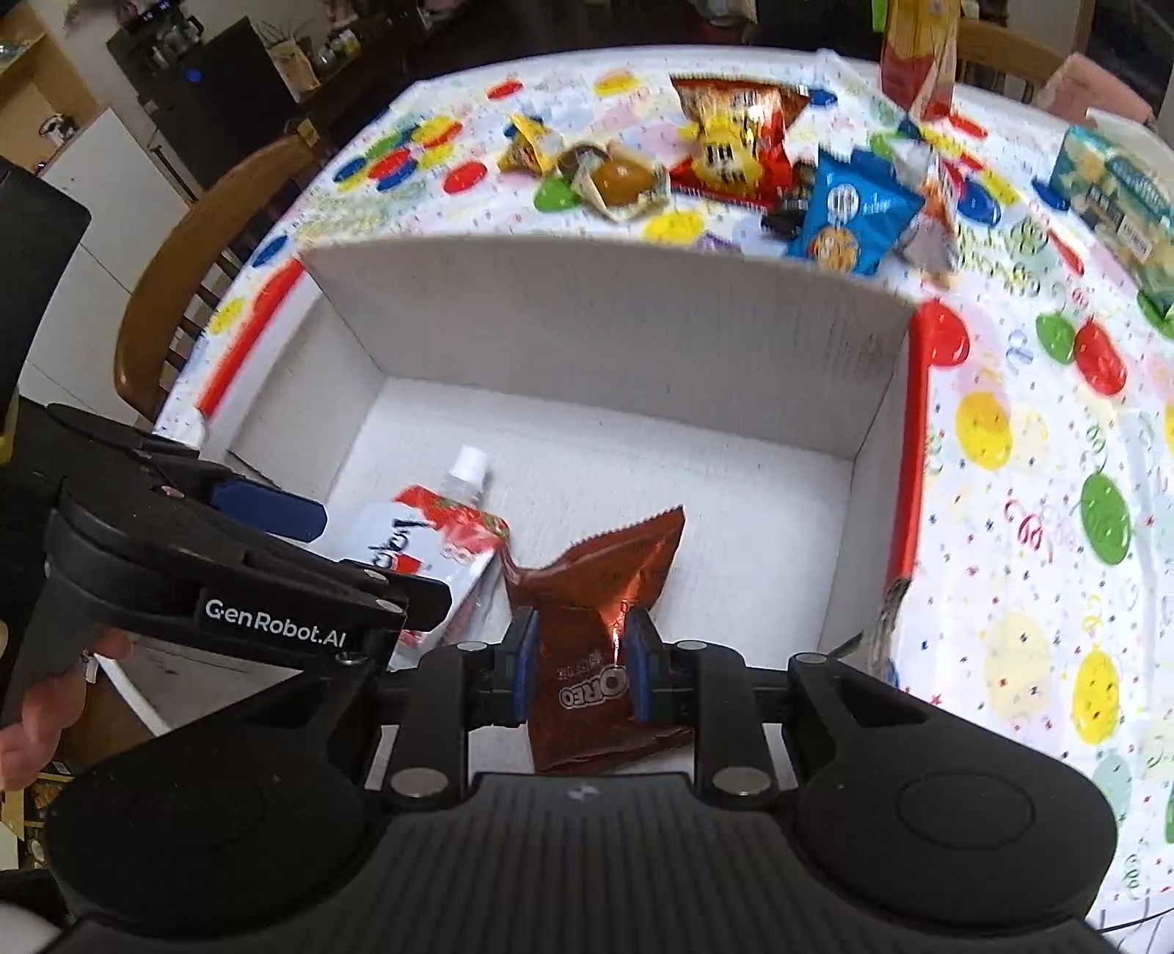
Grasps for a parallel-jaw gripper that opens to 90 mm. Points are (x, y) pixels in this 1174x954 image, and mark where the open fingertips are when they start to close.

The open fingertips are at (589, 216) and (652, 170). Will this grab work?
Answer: Yes

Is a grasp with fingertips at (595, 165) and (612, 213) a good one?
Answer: No

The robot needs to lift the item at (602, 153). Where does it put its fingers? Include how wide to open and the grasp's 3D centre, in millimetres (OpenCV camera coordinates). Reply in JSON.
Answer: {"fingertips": [[580, 215], [616, 156]], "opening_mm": 78, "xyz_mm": [13, -220, 353]}

